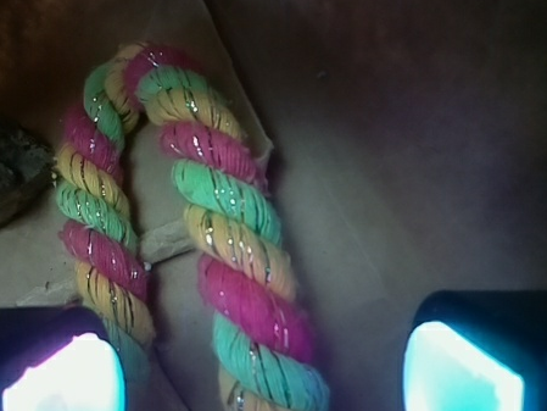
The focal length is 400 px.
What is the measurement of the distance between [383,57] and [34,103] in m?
0.113

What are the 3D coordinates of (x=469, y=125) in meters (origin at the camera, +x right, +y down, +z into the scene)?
(0.051, -0.021, 0.104)

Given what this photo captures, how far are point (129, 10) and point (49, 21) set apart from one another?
1.28 inches

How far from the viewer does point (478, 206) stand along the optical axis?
10.0 centimetres

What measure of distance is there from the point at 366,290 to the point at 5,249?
0.358ft

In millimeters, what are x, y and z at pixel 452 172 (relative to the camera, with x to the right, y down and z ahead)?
(45, -8, 103)

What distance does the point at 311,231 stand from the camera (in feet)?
0.349

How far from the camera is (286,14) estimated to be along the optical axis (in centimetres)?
11.8

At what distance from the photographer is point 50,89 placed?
0.128 m

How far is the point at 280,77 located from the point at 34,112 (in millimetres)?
84

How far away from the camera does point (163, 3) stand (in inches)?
4.94

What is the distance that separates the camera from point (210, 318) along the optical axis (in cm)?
10.5

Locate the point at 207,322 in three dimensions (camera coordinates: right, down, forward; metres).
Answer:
(-0.017, 0.031, 0.105)

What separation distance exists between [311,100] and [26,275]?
0.100 metres

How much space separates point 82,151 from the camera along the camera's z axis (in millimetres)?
106

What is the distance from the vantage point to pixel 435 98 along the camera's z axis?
106 mm

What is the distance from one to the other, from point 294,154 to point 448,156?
40 mm

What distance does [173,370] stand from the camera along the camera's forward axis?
0.342 ft
